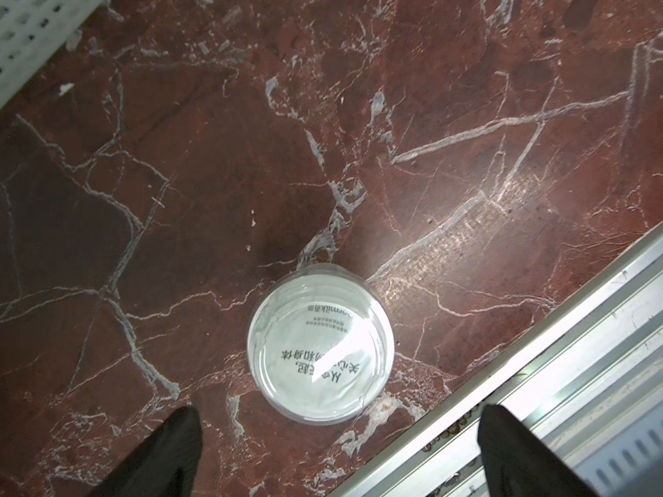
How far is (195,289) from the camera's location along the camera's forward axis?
22.3 centimetres

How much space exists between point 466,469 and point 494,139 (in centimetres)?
21.5

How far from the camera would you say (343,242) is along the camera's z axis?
215mm

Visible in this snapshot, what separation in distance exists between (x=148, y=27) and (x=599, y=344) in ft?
1.108

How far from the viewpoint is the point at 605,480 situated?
0.803 ft

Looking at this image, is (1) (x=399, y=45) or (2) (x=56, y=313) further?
(2) (x=56, y=313)

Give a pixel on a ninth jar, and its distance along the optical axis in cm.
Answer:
[322, 346], 17.0 cm

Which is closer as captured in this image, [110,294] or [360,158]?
[360,158]

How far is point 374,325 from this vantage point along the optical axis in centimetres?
16.5

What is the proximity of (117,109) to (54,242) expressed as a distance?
0.295 feet

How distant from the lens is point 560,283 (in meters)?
0.219

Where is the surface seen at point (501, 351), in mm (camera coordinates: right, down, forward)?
(115, 64, 229)

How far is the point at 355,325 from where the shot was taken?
0.166 m

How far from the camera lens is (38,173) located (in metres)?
0.208

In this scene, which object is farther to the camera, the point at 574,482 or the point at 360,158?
the point at 360,158

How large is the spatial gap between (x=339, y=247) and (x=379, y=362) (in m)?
0.073

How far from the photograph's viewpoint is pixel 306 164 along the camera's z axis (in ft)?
0.673

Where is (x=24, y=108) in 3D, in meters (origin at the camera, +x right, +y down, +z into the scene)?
(-0.182, -0.078, 0.200)
